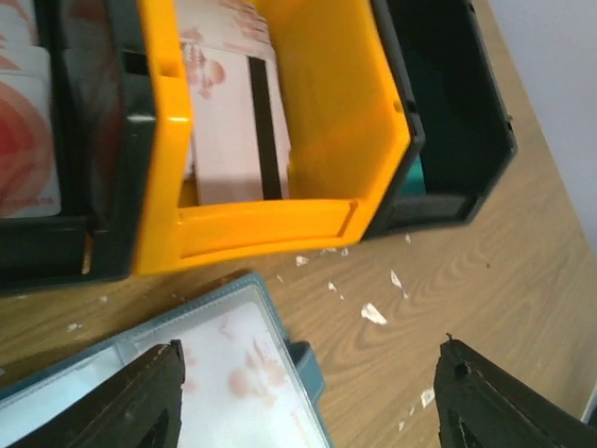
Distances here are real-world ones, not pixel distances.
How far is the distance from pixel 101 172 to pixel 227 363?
0.291 ft

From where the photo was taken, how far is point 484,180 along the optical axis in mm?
287

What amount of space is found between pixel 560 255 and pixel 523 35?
0.303 m

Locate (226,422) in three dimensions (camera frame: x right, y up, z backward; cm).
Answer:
(-2.9, -8.0, -16.7)

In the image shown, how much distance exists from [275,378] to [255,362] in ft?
0.038

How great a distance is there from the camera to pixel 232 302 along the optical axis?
173 mm

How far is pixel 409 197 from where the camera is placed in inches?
9.49

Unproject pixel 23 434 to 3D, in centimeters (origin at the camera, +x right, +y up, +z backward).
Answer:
(-9.0, -6.9, -13.8)

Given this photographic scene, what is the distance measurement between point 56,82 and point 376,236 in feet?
0.556

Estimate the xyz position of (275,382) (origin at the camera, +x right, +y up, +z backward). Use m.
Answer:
(-0.010, -0.067, -0.176)

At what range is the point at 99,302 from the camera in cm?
17.1

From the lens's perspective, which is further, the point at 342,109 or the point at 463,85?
the point at 463,85

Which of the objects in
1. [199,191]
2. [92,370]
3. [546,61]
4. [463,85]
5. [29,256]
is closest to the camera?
[29,256]

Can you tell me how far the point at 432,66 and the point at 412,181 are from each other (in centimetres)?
8.7

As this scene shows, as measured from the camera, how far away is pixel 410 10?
1.010 ft

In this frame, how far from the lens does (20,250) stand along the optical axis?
4.89 inches

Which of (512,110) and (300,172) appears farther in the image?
(512,110)

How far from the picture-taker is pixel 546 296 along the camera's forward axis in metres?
0.421

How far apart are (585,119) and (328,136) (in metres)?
0.479

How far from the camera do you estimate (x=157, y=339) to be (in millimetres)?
166

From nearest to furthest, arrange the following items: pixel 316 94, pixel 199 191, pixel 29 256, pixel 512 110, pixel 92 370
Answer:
1. pixel 29 256
2. pixel 92 370
3. pixel 199 191
4. pixel 316 94
5. pixel 512 110

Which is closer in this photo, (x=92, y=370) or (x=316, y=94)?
(x=92, y=370)

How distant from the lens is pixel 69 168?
0.545 ft
